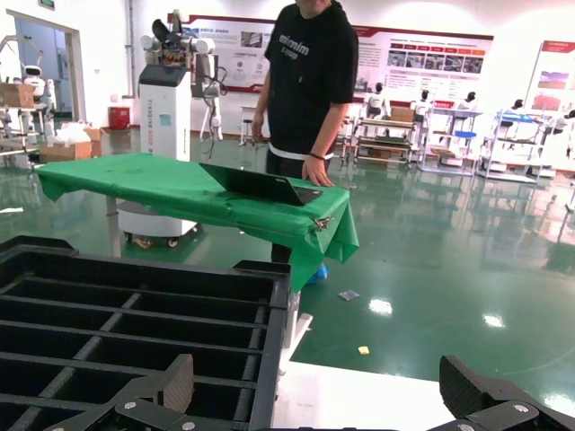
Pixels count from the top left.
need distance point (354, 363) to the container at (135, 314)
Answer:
1.35 m
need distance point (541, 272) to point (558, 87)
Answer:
4.89 m
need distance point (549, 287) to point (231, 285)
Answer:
2.72 m
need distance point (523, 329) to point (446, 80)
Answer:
5.60 m
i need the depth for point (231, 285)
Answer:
0.40 m
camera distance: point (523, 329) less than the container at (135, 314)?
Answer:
nope
